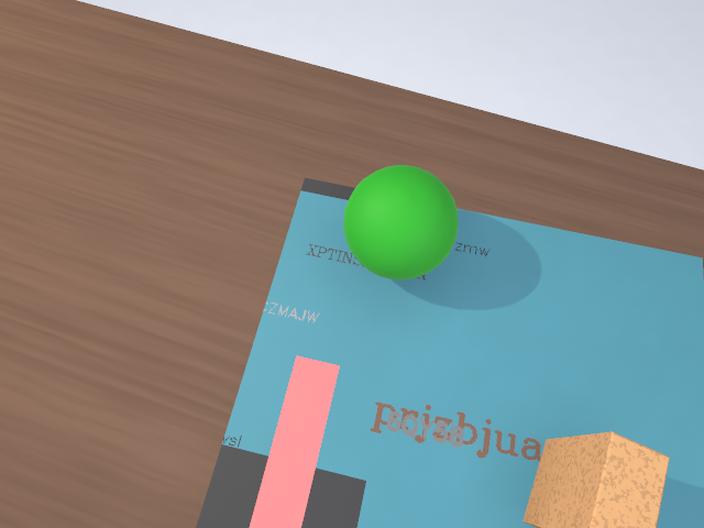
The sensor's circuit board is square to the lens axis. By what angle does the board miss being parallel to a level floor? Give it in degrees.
22
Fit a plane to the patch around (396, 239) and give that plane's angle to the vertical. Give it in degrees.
47
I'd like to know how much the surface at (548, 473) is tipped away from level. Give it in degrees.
90
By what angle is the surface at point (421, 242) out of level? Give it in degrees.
49
